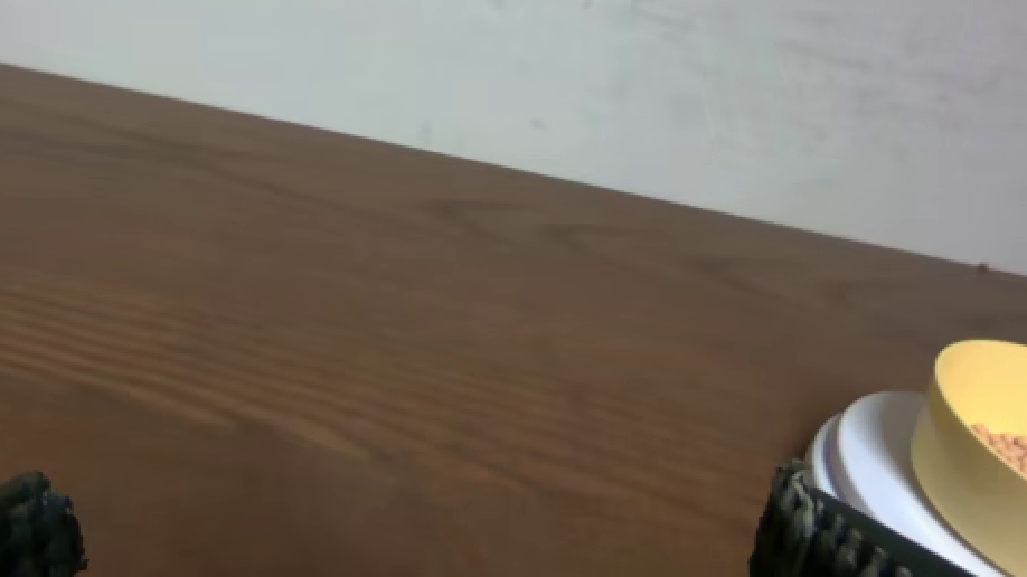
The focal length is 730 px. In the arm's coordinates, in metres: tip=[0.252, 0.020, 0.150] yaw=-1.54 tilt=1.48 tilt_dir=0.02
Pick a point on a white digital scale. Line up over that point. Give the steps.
White digital scale: at (860, 461)
Going straight down, the gripper lands: below the image
Gap right in the image ≈ 0.214 m
Gap up in the image ≈ 0.160 m
Image right, in the arm's axes = (cos(yaw), sin(yaw)) = (cos(-1.54), sin(-1.54)) = (0.031, -1.000)
Image up, in the arm's axes = (-sin(yaw), cos(yaw)) = (1.000, 0.031)
Move = gap right × image right + gap up × image up = 0.214 × (0.031, -1.000) + 0.160 × (1.000, 0.031) = (0.167, -0.209) m
Goal = tip + move = (0.252, 0.020) + (0.167, -0.209) = (0.419, -0.189) m
Length of the move = √(0.167² + (-0.209)²) = 0.268 m
Lined up to begin with (within 0.02 m)? 0.268 ≥ 0.02, so no
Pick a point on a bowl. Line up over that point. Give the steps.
Bowl: at (1010, 388)
Going straight down, the gripper lands: below the image
Gap right in the image ≈ 0.285 m
Gap up in the image ≈ 0.186 m
Image right, in the arm's axes = (cos(yaw), sin(yaw)) = (cos(-1.54), sin(-1.54)) = (0.031, -1.000)
Image up, in the arm's axes = (-sin(yaw), cos(yaw)) = (1.000, 0.031)
Move = gap right × image right + gap up × image up = 0.285 × (0.031, -1.000) + 0.186 × (1.000, 0.031) = (0.195, -0.279) m
Goal = tip + move = (0.252, 0.020) + (0.195, -0.279) = (0.447, -0.259) m
Length of the move = √(0.195² + (-0.279)²) = 0.340 m
Lined up to begin with (within 0.02 m)? 0.340 ≥ 0.02, so no
